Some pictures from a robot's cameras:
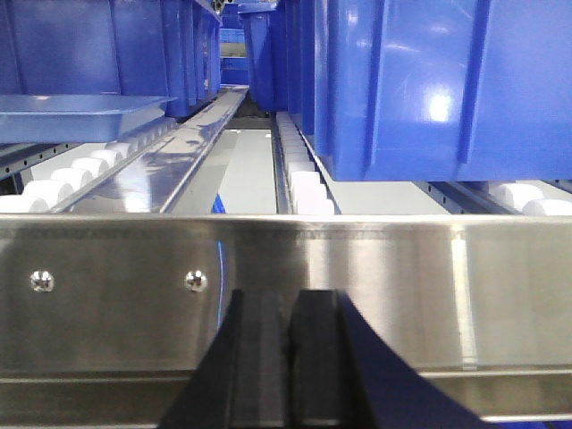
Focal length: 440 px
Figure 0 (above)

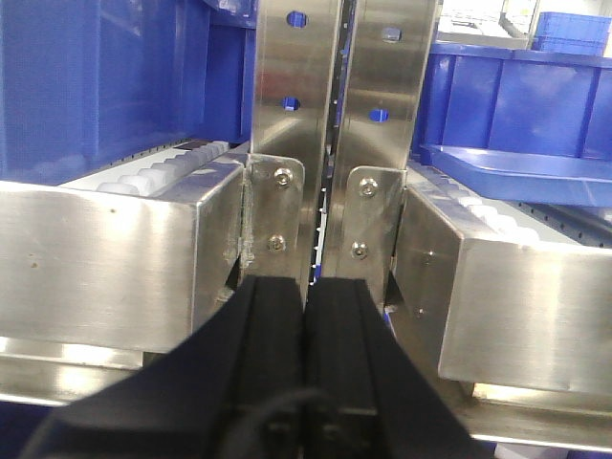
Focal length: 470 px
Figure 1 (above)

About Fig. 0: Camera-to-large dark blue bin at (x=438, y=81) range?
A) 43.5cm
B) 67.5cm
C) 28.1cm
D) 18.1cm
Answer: C
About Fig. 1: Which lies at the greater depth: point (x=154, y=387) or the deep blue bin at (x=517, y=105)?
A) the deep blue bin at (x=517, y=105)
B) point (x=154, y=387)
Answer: A
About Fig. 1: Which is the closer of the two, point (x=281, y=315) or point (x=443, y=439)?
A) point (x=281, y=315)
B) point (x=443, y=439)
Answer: B
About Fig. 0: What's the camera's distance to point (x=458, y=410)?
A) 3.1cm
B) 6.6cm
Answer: B
